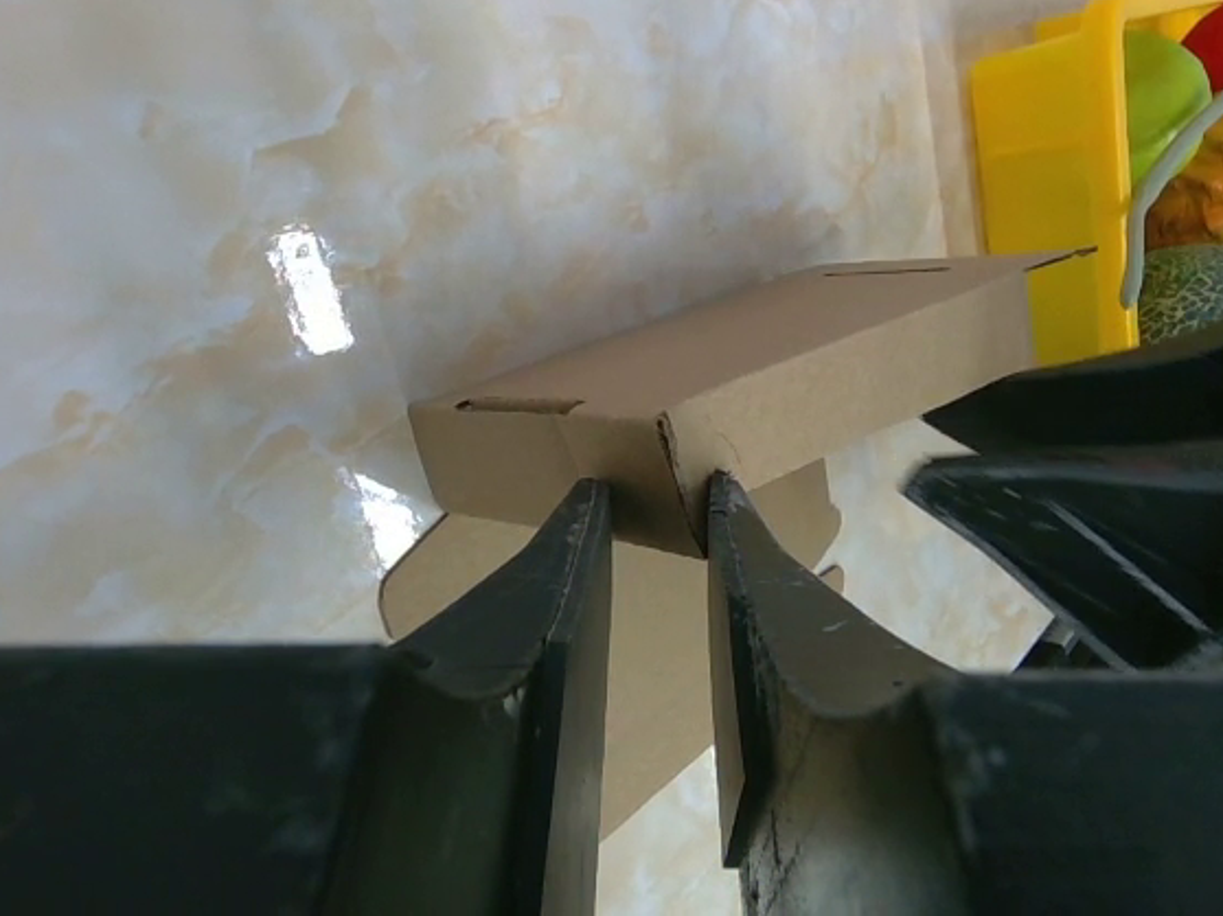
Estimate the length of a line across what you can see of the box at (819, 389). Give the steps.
Real span ≈ 13.9 cm
Endpoints: (464, 514), (1026, 318)
Span in pixels = √((1026 - 464)² + (514 - 318)²) = 595 px
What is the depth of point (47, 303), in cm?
14.1
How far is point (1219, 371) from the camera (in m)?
0.228
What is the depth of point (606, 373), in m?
0.176
